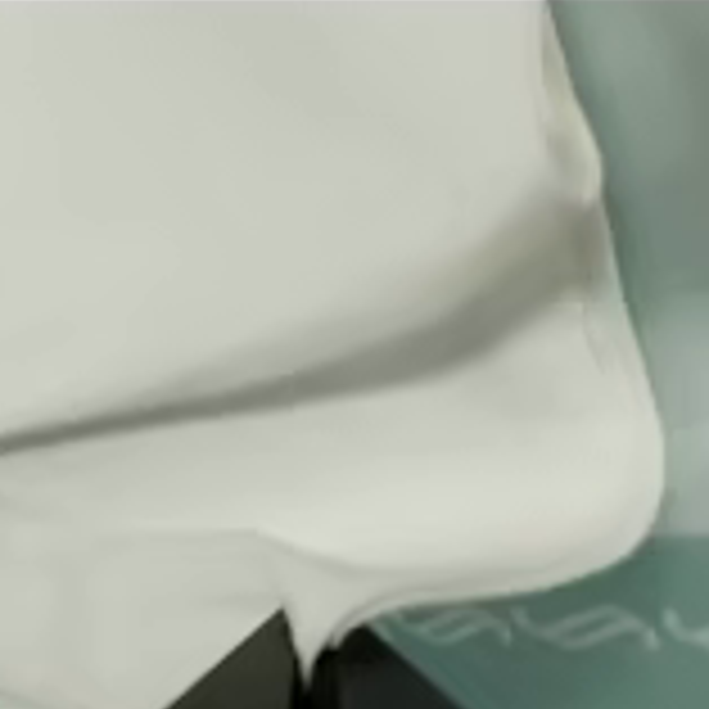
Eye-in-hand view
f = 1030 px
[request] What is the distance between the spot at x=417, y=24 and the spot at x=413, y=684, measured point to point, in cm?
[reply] 12.9 cm
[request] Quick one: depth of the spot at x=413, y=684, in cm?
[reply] 15.3 cm
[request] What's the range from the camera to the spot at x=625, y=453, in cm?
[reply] 21.9 cm
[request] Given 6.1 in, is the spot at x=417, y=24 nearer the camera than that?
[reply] Nope
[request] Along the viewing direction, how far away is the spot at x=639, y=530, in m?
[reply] 0.222 m
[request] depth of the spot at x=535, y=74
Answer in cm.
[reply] 20.3 cm
